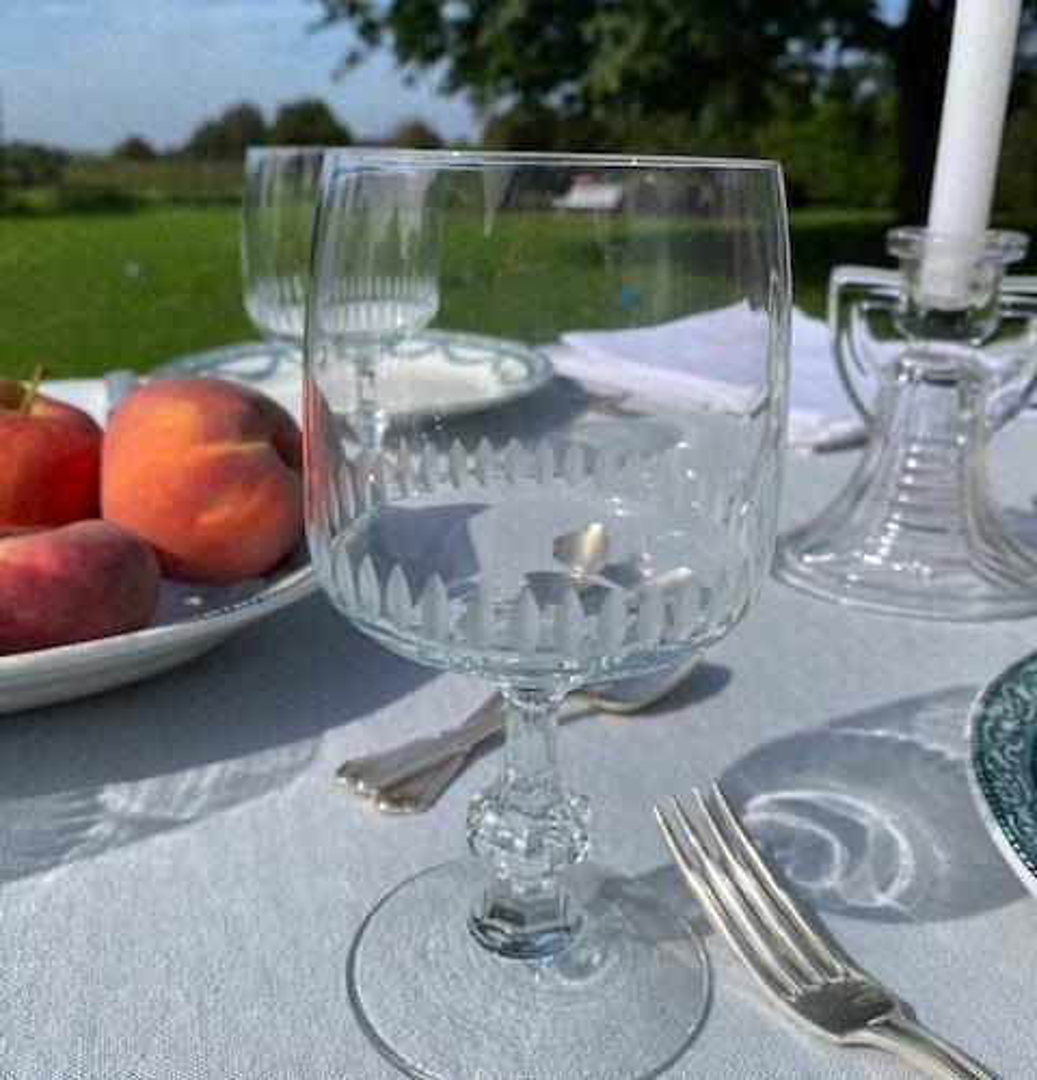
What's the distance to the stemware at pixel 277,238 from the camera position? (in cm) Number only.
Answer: 74.6
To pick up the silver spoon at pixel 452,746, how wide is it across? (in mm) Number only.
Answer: 42
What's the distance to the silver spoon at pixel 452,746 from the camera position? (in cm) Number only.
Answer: 48.7
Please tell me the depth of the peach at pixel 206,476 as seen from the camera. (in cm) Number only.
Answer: 53.0
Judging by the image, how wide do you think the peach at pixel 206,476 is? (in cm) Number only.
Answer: 6.7
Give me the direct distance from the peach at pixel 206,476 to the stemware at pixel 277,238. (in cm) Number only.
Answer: 24.2
